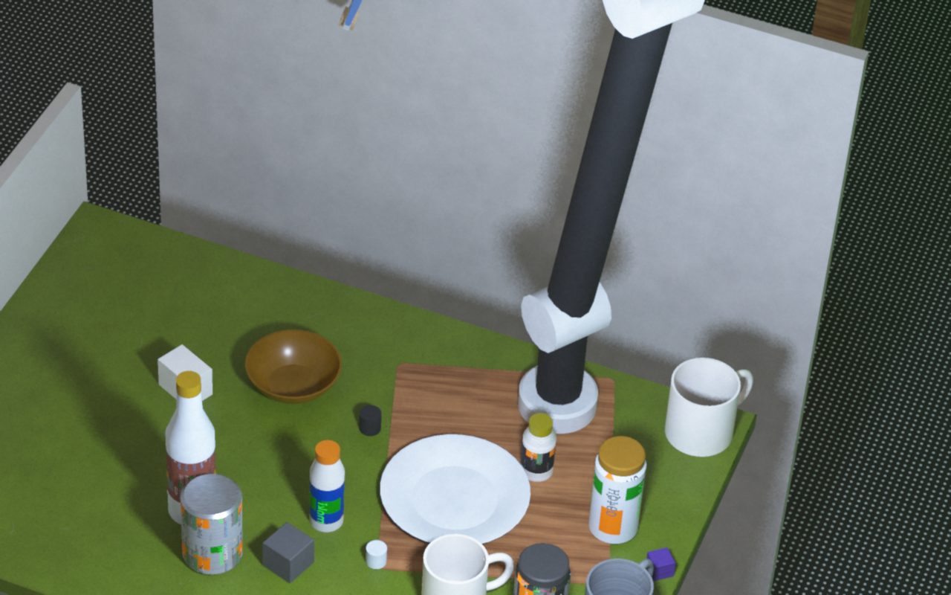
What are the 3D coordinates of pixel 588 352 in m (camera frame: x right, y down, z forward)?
(0.164, 0.079, 4.270)

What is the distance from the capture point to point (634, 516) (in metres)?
3.631

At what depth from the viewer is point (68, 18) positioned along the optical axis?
565.5 centimetres

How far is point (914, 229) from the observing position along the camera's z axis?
533.9cm

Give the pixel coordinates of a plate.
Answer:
[455,489]

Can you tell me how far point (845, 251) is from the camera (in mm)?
5287

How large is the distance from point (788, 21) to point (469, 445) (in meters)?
2.224

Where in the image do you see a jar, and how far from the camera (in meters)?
(617, 490), 3.585 meters

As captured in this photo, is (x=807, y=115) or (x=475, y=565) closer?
(x=475, y=565)

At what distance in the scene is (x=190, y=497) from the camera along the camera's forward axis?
3538mm

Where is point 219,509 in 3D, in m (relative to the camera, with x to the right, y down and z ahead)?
(-0.308, 0.255, 3.526)

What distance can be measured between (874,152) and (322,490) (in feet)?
7.098

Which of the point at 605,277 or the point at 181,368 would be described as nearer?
the point at 181,368

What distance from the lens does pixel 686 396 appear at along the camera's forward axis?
3.817 metres

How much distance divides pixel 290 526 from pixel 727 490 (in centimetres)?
96.0

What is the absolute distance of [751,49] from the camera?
3.789 meters

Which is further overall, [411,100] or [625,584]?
[411,100]

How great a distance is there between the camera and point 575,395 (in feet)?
12.400

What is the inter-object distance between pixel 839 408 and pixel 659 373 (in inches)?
33.25
